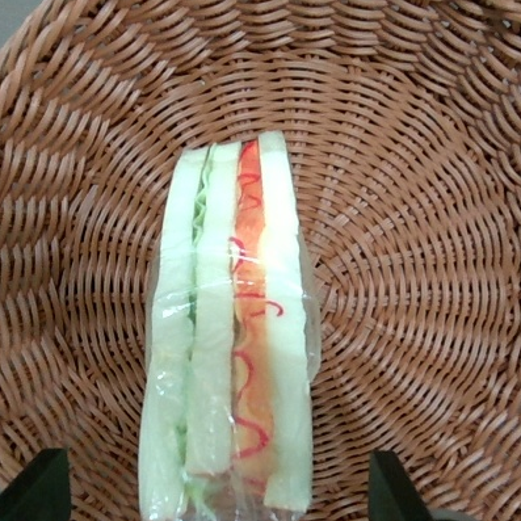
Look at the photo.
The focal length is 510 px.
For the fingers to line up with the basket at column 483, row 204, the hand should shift 0.116 metres to the right.
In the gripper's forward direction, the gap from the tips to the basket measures 0.086 metres.
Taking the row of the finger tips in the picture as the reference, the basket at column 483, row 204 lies above it.
